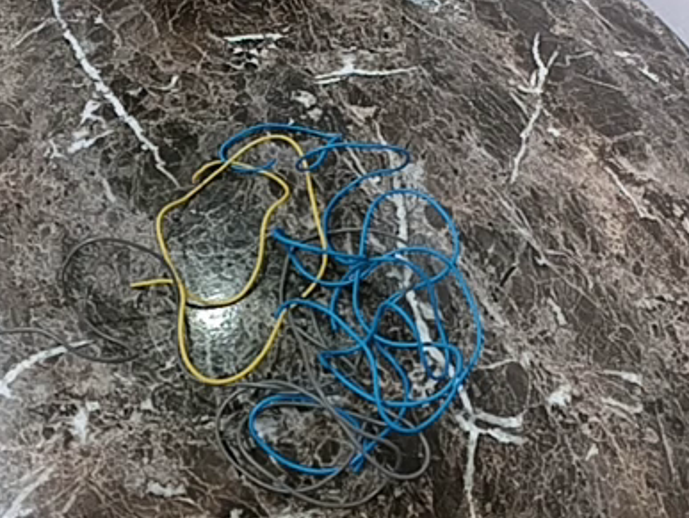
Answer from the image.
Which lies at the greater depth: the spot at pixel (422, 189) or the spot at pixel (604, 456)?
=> the spot at pixel (422, 189)
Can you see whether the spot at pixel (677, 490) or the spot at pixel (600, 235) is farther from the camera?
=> the spot at pixel (600, 235)
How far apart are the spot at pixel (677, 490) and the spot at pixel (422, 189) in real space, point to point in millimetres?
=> 207 mm
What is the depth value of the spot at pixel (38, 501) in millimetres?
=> 216 mm
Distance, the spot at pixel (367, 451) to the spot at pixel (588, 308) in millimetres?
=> 141 mm
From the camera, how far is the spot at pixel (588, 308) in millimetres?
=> 301 mm
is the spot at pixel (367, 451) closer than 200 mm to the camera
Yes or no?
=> no
